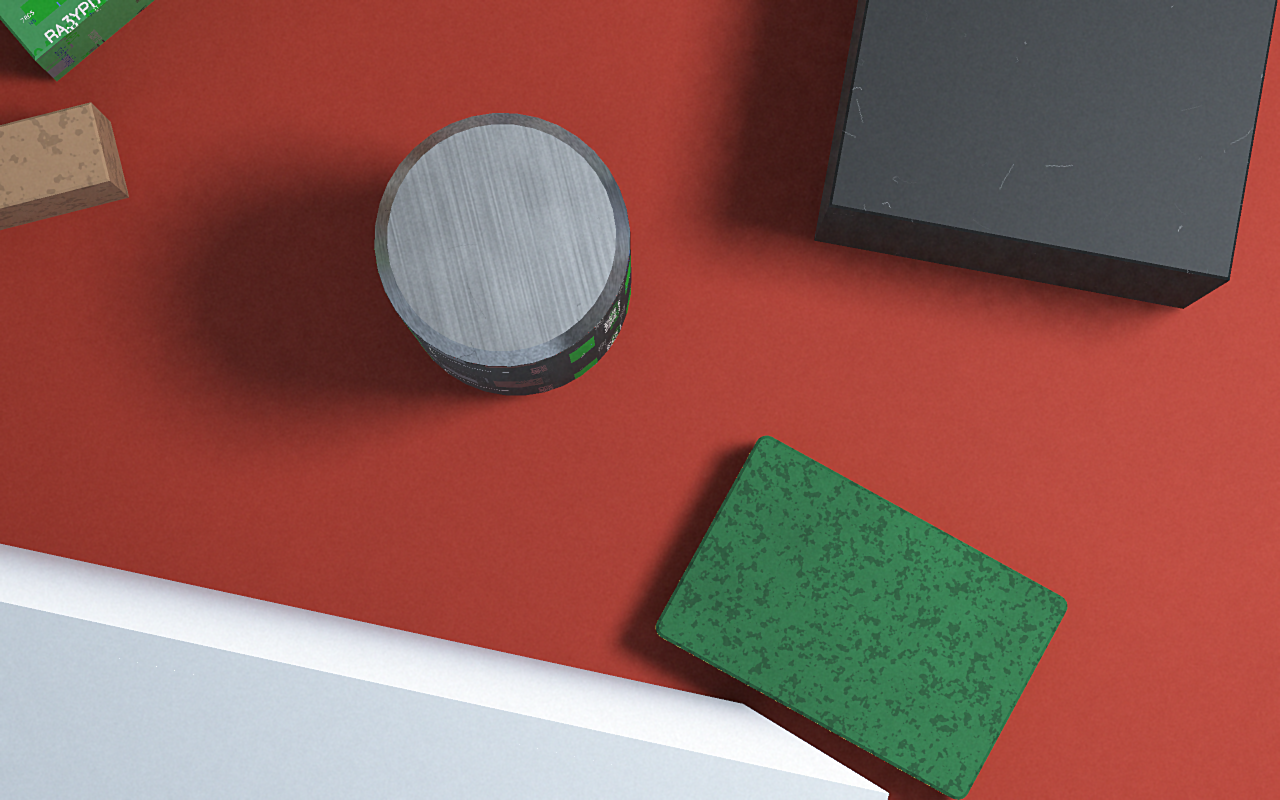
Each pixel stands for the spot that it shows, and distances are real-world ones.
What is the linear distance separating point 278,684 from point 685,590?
545 mm

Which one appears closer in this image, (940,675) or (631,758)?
(631,758)

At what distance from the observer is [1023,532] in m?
0.959

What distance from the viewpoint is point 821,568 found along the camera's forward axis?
3.064 feet

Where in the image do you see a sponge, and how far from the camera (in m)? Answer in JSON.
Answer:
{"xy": [861, 617], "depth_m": 0.933}

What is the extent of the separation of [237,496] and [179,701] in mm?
572

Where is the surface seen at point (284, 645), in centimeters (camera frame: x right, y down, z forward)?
(-5.7, 3.9, 47.7)

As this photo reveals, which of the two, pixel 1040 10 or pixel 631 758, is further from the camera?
pixel 1040 10

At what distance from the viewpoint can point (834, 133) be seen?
37.81 inches

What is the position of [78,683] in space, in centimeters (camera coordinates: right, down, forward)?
(-7.4, 3.7, 39.3)

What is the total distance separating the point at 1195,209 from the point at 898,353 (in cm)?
11.9

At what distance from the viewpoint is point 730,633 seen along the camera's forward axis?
93.2cm

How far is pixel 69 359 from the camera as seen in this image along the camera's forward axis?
3.162ft

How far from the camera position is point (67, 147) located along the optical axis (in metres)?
0.932

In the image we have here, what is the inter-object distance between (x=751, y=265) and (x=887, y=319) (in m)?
0.047

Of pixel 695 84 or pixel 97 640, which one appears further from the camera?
pixel 695 84

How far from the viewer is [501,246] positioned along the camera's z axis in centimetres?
85.6

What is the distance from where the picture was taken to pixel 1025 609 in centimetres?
93.3
